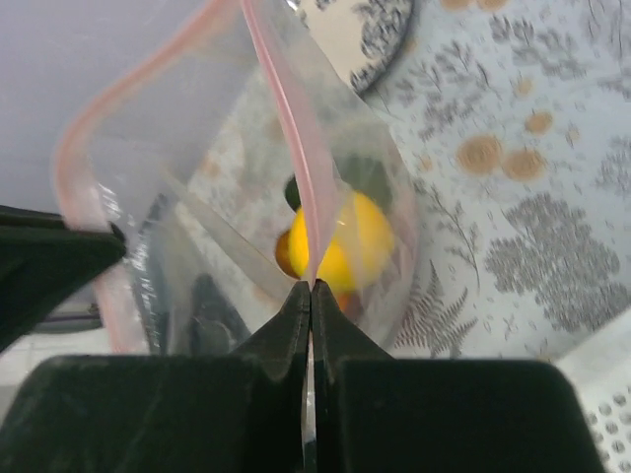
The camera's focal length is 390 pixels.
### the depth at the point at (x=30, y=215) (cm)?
16 cm

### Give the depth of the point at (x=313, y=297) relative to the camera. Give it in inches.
5 in

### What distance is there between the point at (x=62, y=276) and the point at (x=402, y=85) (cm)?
38 cm

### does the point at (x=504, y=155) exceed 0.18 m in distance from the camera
Yes

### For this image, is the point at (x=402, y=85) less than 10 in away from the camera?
No

